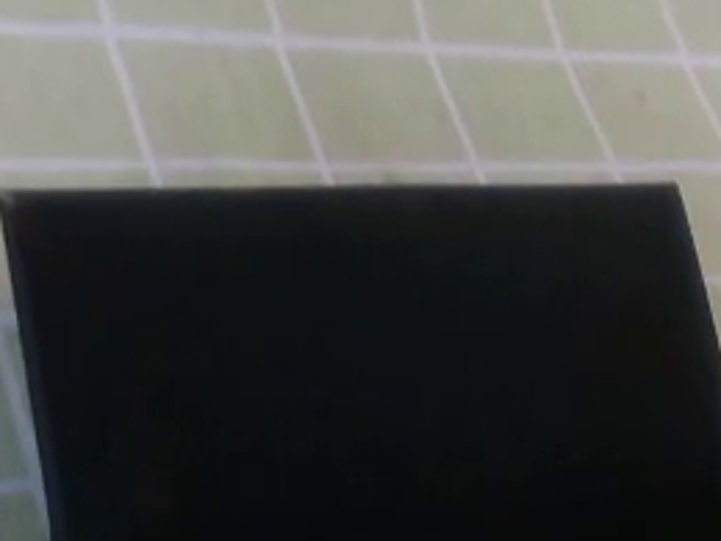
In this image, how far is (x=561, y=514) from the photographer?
33.1cm

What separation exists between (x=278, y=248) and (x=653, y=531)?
0.316ft

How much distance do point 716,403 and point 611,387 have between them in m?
0.029

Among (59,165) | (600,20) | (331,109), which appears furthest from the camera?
(600,20)

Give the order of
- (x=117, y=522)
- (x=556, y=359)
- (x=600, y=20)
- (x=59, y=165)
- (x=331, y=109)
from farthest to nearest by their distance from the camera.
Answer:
(x=600, y=20)
(x=331, y=109)
(x=59, y=165)
(x=556, y=359)
(x=117, y=522)

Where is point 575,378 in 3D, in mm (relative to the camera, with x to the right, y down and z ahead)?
(45, 23, 348)

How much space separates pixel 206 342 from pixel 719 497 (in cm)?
11.8

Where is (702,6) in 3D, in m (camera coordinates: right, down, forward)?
(0.106, -0.081, 0.524)

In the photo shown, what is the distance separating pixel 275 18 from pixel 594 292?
5.23 inches

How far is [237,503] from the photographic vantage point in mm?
300

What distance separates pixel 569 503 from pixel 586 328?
0.136 ft

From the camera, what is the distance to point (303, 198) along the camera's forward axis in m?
0.335

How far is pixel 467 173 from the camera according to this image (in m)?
0.442

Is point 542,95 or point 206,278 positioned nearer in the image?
point 206,278

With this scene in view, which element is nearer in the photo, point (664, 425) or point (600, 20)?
point (664, 425)

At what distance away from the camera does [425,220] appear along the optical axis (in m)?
0.346

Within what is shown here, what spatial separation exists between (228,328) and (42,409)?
3.9 cm

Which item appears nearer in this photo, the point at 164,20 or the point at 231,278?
the point at 231,278

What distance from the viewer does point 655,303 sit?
1.204ft

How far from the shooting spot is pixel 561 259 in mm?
359

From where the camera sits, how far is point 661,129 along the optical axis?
0.483 meters

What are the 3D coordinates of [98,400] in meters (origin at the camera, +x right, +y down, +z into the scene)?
(-0.047, 0.023, 0.300)

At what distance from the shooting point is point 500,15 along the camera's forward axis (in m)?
0.481
